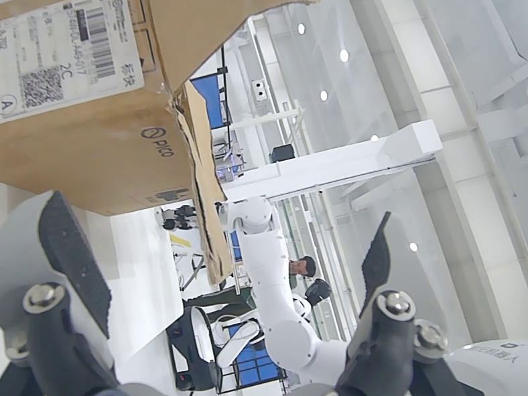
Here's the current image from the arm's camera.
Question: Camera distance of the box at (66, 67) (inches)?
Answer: 8.4 inches.

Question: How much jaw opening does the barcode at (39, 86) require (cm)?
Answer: 2.8 centimetres.

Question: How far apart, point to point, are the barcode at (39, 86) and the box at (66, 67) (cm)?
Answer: 2.2 centimetres.

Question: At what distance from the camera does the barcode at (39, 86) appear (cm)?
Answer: 21.1 centimetres.

